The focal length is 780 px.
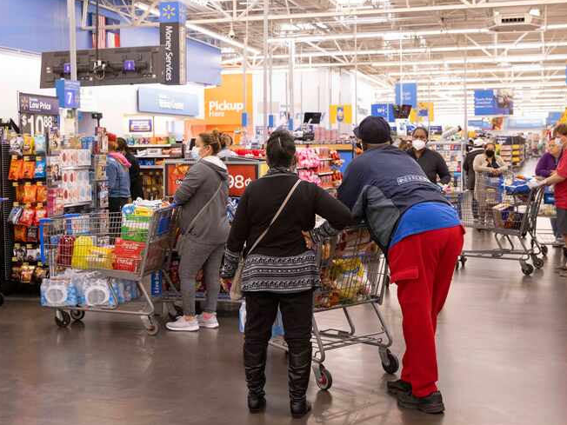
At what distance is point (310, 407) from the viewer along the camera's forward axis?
4468 mm

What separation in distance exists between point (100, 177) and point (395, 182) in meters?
5.14

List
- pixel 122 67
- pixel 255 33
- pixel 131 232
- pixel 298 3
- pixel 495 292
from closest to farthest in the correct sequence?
1. pixel 131 232
2. pixel 495 292
3. pixel 122 67
4. pixel 298 3
5. pixel 255 33

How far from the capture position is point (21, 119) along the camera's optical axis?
10.3m

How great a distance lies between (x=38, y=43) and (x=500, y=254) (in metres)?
13.8

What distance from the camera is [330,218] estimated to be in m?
4.31

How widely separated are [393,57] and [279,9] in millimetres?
13544

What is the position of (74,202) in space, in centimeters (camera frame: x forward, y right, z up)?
(834, -223, 11)

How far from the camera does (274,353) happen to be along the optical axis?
573cm

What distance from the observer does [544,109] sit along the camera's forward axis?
65797mm

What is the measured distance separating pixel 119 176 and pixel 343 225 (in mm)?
6018

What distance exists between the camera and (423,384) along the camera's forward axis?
172 inches

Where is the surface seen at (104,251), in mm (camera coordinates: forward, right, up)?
(6292, -1438, -315)

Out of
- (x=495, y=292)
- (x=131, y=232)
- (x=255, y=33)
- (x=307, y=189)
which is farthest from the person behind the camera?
(x=255, y=33)

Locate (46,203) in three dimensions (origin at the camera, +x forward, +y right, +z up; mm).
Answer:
(7981, -2423, 89)

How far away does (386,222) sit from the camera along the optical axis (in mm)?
4385

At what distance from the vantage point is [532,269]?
910 cm

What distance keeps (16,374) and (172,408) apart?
1.34 metres

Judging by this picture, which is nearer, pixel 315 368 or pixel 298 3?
pixel 315 368

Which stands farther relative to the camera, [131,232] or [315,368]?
[131,232]

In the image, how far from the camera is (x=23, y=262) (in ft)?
26.3

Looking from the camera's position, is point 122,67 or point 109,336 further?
point 122,67

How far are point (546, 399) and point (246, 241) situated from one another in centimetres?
200
